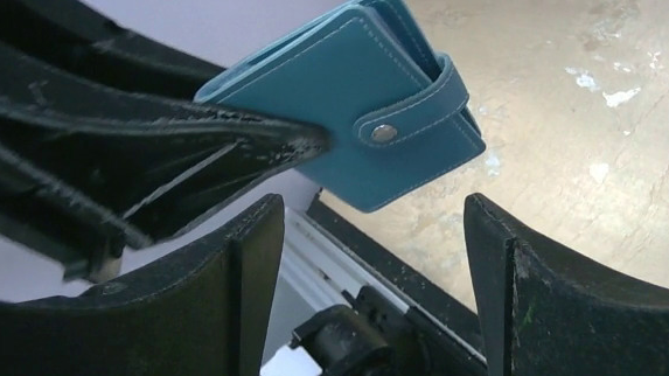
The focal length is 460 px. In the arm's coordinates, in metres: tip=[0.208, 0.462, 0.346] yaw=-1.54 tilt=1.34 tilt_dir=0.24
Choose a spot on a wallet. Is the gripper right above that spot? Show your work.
Wallet: at (360, 74)
Spot straight below the gripper: (639, 277)
Gap right in the image ≈ 0.002 m
Gap up in the image ≈ 0.044 m
Image right, in the arm's axes = (cos(yaw), sin(yaw)) = (cos(-1.54), sin(-1.54)) = (0.031, -1.000)
Image up, in the arm's axes = (-sin(yaw), cos(yaw)) = (1.000, 0.031)
Move = gap right × image right + gap up × image up = 0.002 × (0.031, -1.000) + 0.044 × (1.000, 0.031) = (0.044, -0.001) m
New position = tip + move = (0.208, 0.462) + (0.044, -0.001) = (0.252, 0.461) m
Distance to move = √(0.044² + (-0.001)²) = 0.044 m
Lined up (within 0.02 m)? 0.044 ≥ 0.02, so no
